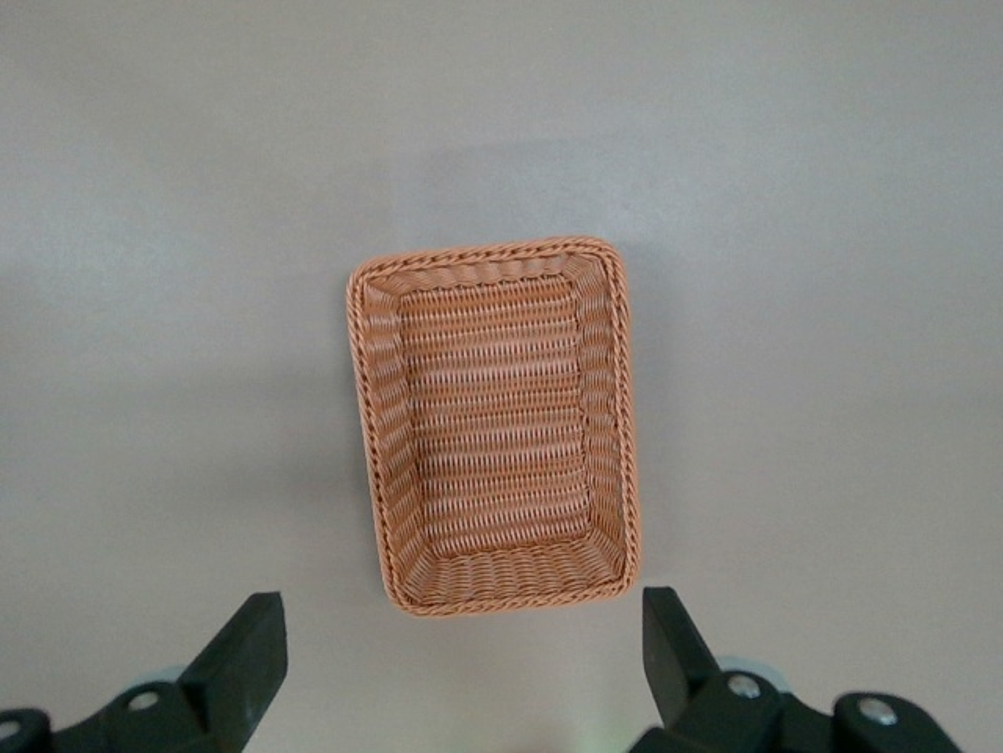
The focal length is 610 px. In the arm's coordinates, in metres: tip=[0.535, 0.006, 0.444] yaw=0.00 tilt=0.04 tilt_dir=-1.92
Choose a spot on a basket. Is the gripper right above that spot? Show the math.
Basket: pixel (492, 349)
Going straight down, the gripper lands at: (496, 369)
Error right in the picture: about -0.003 m
Error up in the picture: about 0.020 m
Picture right, in the arm's axes = (cos(yaw), sin(yaw)) = (cos(0.00), sin(0.00)) = (1.000, 0.000)
Picture up, in the arm's axes = (-sin(yaw), cos(yaw)) = (0.000, 1.000)
Move = error right * picture right + error up * picture up = -0.003 * (1.000, 0.000) + 0.020 * (0.000, 1.000) = (-0.003, 0.020) m
Target = tip + move = (0.535, 0.006) + (-0.003, 0.020) = (0.532, 0.026) m
Distance to move = sqrt((-0.003)^2 + 0.020^2) = 0.02022 m
Lined up (within 0.02 m)? 0.02022 >= 0.02, so no
